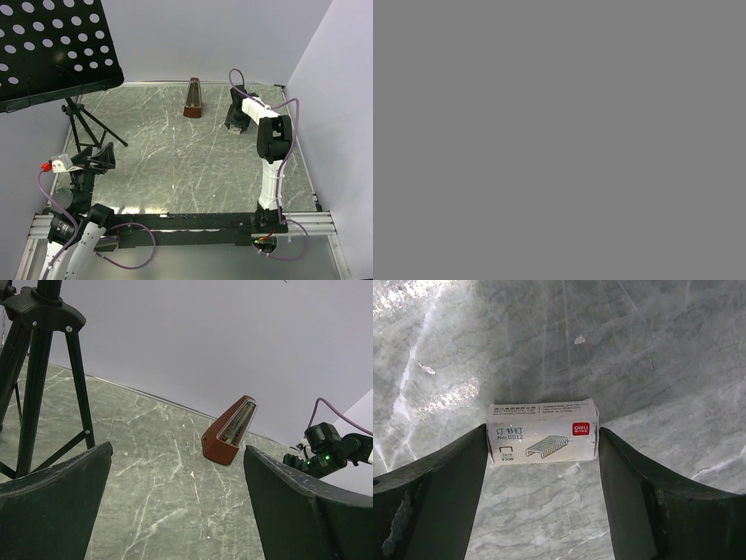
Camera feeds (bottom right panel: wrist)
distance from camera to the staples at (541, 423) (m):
0.14
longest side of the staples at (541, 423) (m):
0.05
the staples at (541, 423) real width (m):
0.03
